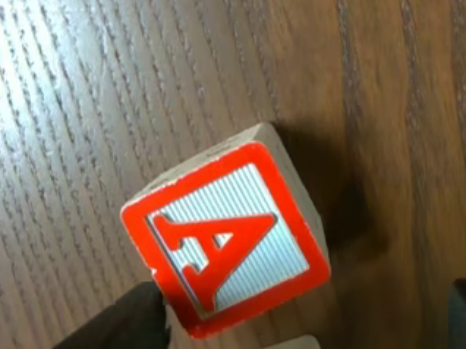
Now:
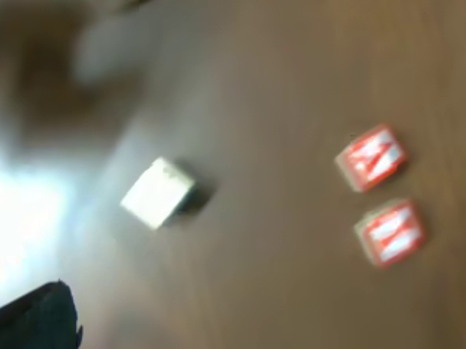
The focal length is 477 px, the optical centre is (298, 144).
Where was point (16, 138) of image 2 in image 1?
out of view
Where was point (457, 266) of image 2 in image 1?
out of view
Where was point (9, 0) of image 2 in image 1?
out of view
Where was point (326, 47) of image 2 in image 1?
out of view
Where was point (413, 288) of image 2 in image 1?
out of view
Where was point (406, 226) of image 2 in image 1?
out of view
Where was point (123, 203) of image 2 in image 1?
out of view
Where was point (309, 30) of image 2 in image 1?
out of view
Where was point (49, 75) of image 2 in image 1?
out of view
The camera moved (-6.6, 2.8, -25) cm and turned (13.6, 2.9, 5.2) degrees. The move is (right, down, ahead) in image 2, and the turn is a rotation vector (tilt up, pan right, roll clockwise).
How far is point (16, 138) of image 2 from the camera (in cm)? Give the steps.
Match in image 1: out of view, so can't triangulate
Depth ≈ 34.4 cm
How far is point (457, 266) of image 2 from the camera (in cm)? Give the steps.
Match in image 1: out of view, so can't triangulate
Depth ≈ 35.8 cm
